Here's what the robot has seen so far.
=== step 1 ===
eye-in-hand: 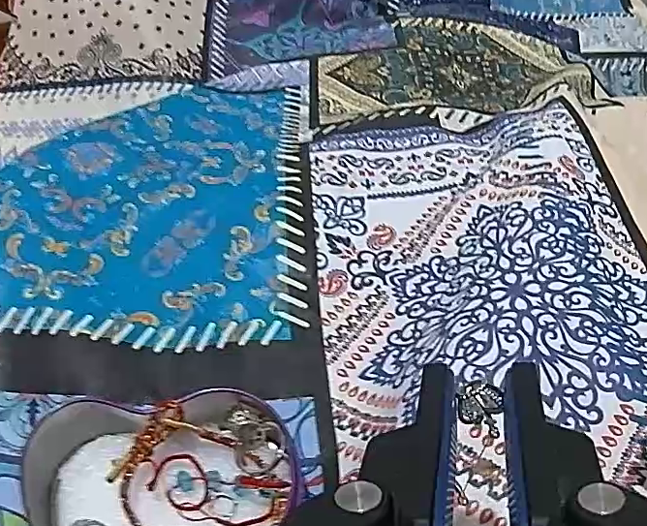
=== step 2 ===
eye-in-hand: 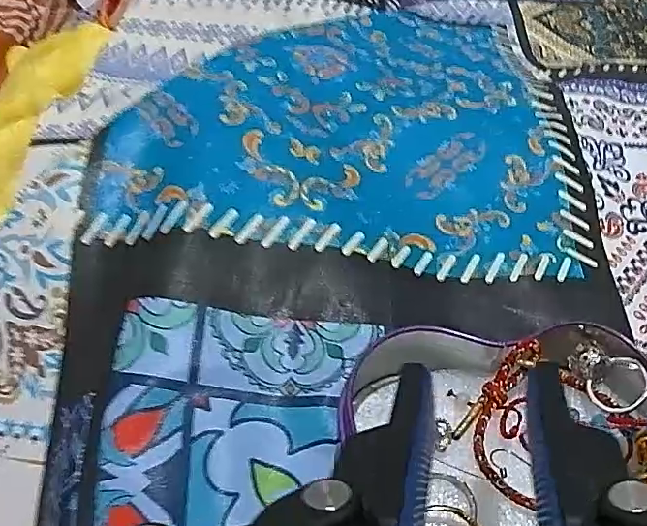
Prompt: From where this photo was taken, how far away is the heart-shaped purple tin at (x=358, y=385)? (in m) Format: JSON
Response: {"estimate_m": 0.164}

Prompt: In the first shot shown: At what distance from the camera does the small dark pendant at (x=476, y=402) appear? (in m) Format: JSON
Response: {"estimate_m": 0.195}

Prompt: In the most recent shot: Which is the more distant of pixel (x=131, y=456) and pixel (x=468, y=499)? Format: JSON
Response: {"estimate": "pixel (x=131, y=456)"}

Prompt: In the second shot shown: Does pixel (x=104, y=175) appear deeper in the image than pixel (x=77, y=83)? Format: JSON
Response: {"estimate": false}

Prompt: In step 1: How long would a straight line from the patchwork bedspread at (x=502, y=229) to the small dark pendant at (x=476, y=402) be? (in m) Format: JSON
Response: {"estimate_m": 0.095}

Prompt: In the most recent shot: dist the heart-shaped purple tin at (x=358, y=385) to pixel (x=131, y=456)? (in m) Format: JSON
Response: {"estimate_m": 0.081}

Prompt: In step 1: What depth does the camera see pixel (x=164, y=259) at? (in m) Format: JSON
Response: {"estimate_m": 0.293}

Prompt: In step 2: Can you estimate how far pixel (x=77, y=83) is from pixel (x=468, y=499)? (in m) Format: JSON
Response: {"estimate_m": 0.399}

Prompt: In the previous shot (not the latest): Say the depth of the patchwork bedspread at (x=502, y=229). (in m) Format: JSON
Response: {"estimate_m": 0.260}

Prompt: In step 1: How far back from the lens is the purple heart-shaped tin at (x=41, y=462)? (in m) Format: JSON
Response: {"estimate_m": 0.190}

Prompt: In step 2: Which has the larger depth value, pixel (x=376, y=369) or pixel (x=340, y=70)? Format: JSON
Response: {"estimate": "pixel (x=340, y=70)"}

